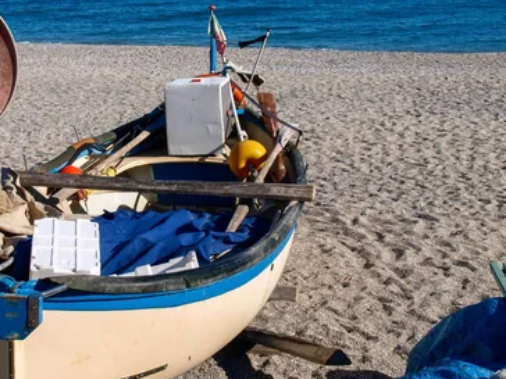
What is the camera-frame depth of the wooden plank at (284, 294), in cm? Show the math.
Edges: (270, 294), (297, 296)
True span across the line of sight ≈ 19.1 cm
Span in the image = √((297 - 270)² + (296 - 294)²) = 27 px
Focal length ≈ 860 px
Distance = focal length · true span / span in the image = 860 · 19.1 / 27 = 608.4 cm
